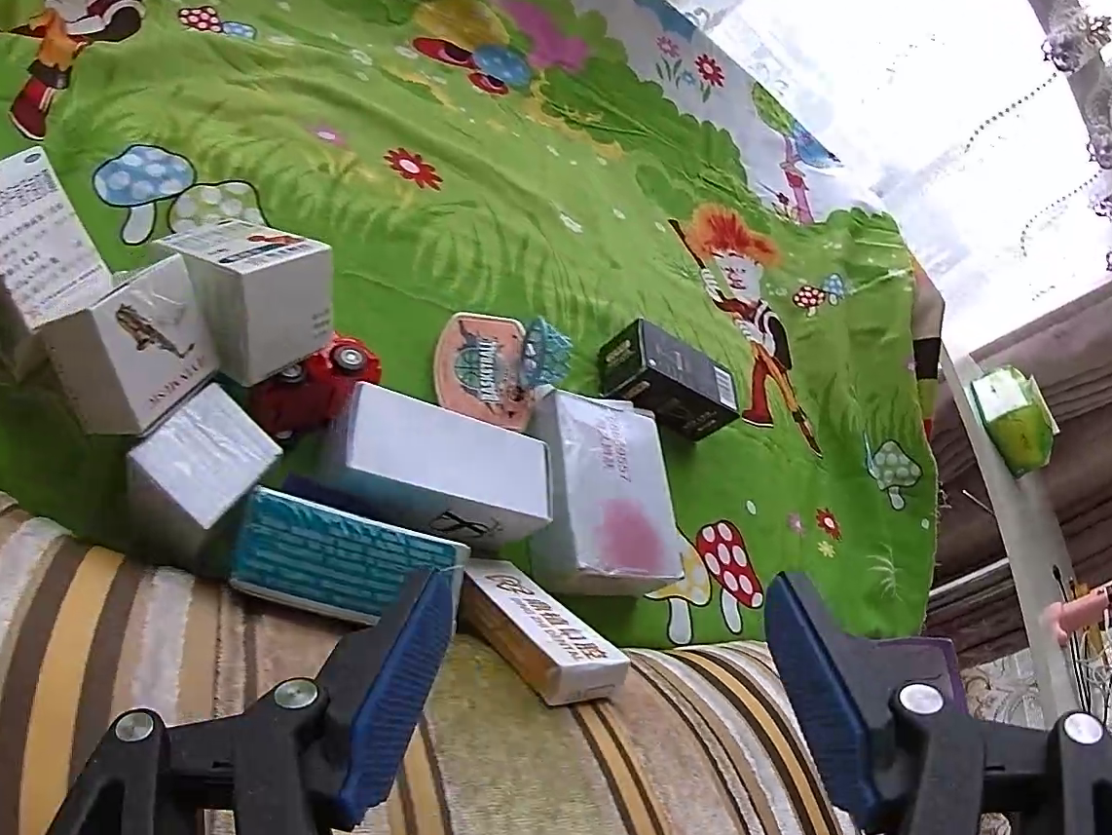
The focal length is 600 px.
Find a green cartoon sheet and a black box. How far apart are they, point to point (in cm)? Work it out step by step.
Green cartoon sheet: pixel (363, 50), depth ≈ 36.3 cm
Black box: pixel (655, 371), depth ≈ 32.8 cm
Offset in the image plane ≈ 32.6 cm
Depth offset = 36.3 − 32.8 = 3.5 cm
Distance = √(offset in the image plane² + depth offset²) = √(32.6² + 3.5²) = 32.8 cm
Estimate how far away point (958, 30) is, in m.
0.537
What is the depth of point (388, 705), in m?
0.078
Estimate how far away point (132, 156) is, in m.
0.197
